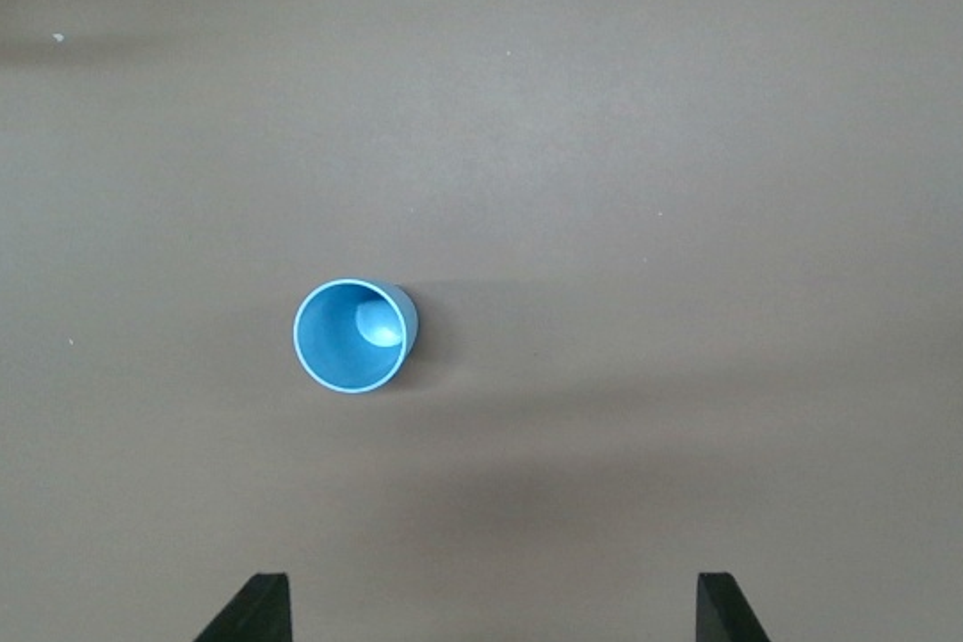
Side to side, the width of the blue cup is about 0.084 meters.
